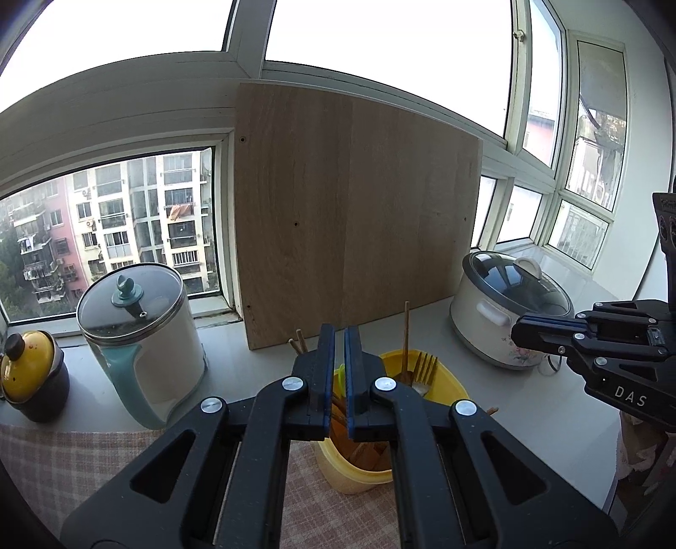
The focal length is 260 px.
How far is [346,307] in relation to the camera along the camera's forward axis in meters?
0.470

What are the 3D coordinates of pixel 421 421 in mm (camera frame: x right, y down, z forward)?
(23, 43, 60)

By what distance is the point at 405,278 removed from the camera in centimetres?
52.2

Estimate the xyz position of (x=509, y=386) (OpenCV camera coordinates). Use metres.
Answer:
(0.319, 0.225, 0.371)

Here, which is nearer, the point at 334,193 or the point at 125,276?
the point at 125,276

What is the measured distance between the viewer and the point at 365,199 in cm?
41.3

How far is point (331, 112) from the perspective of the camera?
33.4cm

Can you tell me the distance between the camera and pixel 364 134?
1.216 feet

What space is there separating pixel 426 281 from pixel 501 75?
789mm

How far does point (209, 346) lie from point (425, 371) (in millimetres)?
346

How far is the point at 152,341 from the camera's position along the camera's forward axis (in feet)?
0.719

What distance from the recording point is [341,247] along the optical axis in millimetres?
421

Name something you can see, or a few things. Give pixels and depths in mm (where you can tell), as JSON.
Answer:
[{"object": "floral rice cooker", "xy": [507, 313], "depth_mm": 356}, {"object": "yellow utensil holder", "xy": [440, 391], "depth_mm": 238}, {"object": "yellow-lidded pot", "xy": [30, 372]}, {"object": "metal fork", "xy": [425, 368], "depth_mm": 256}, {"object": "wooden board", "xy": [355, 245], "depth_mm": 433}]

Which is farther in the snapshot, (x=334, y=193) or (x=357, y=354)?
(x=334, y=193)

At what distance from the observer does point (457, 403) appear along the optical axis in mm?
66

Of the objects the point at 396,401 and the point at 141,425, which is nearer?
the point at 396,401

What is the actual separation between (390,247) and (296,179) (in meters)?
0.217

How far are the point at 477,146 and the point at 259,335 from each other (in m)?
0.615
